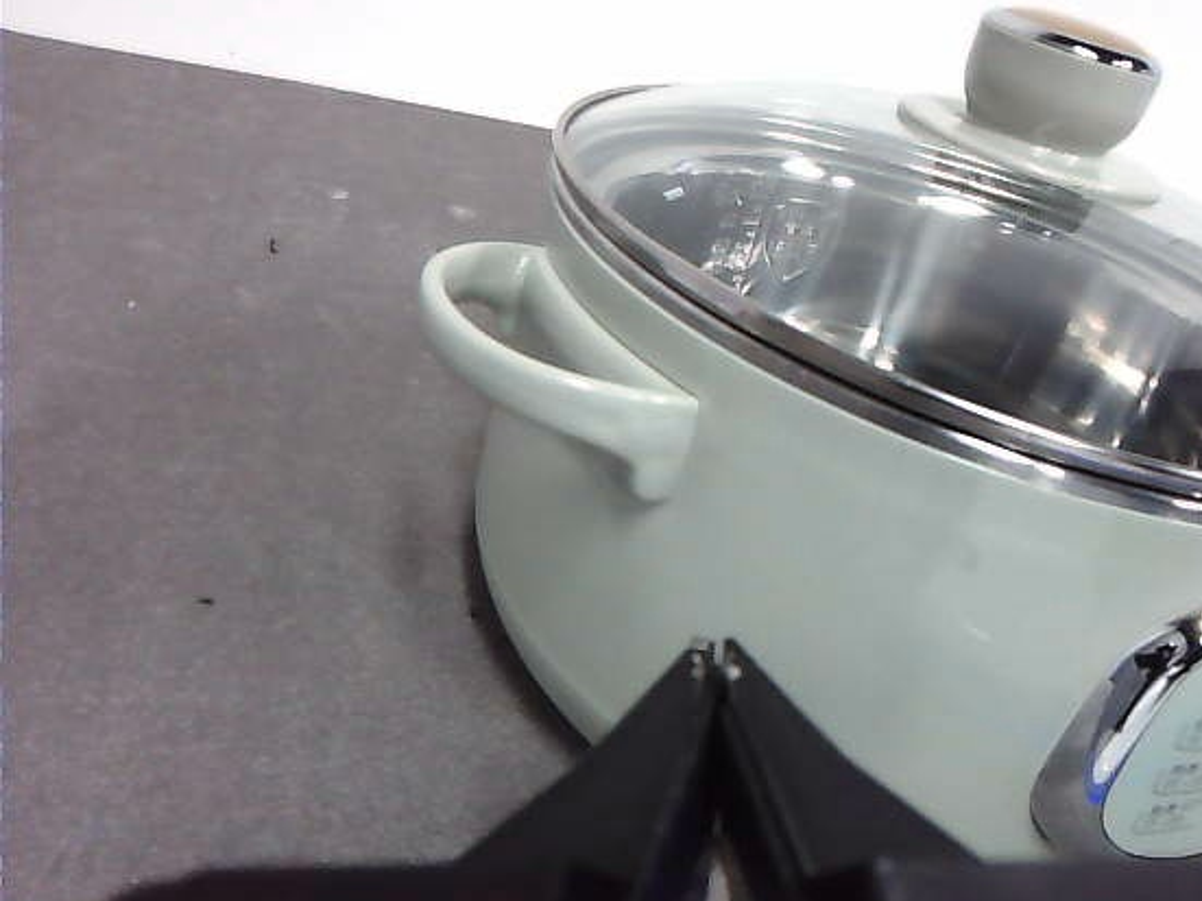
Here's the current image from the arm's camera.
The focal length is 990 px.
Query: Estimate the knob at (1054, 79)'s real width, not how big it looks in the image. (in meters)
Result: 0.031 metres
Query: Let me know the length of the knob at (1054, 79). (in meters)
Result: 0.044 metres
